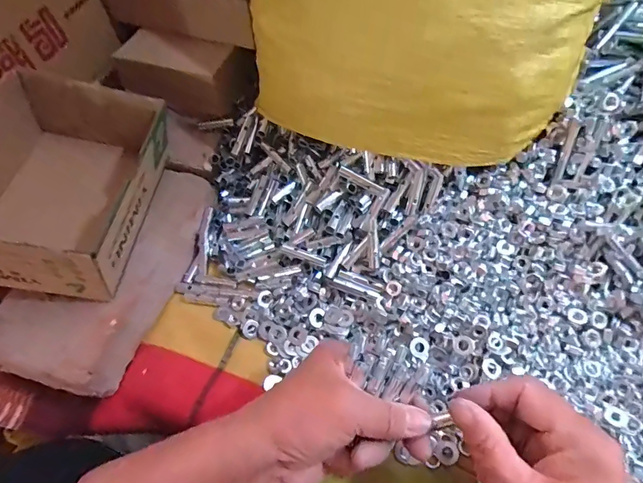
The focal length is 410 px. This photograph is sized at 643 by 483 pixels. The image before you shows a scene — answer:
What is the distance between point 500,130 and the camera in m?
0.32

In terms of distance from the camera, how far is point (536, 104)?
0.31 meters

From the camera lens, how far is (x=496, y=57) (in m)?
0.29

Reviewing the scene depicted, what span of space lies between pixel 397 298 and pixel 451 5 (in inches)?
8.97

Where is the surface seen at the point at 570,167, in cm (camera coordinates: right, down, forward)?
(20.6, -6.1, 33.9)

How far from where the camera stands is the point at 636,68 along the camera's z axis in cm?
33.3

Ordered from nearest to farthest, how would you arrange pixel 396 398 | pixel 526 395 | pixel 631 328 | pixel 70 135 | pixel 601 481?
1. pixel 601 481
2. pixel 526 395
3. pixel 396 398
4. pixel 631 328
5. pixel 70 135

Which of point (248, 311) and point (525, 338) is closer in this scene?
point (525, 338)

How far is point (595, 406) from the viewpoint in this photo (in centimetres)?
30.3

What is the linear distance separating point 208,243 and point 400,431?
0.874ft

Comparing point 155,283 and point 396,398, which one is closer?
point 396,398

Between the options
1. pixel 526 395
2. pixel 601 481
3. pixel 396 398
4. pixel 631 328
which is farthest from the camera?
pixel 631 328

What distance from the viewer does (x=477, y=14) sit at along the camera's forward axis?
28.3 cm

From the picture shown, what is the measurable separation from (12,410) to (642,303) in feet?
1.73

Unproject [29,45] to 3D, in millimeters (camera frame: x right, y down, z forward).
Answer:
(-278, -186, 390)

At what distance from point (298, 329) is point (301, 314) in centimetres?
1.3

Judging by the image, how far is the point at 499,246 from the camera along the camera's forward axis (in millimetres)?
346

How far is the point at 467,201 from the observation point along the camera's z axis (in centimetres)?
35.8

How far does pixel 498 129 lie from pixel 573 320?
16.1 cm

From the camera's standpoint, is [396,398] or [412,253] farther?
[412,253]

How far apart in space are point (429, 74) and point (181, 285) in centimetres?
29.8

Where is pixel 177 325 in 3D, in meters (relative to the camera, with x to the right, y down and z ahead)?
(-0.136, 0.079, 0.388)

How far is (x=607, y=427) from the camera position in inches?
11.76
